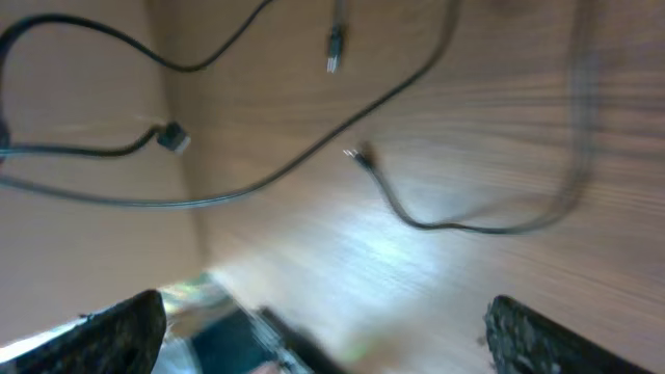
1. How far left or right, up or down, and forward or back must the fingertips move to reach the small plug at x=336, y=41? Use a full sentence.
Seen from the gripper's frame, the fingertips reach the small plug at x=336, y=41 by moving 0.4 centimeters right, 6.5 centimeters up and 24.0 centimeters forward.
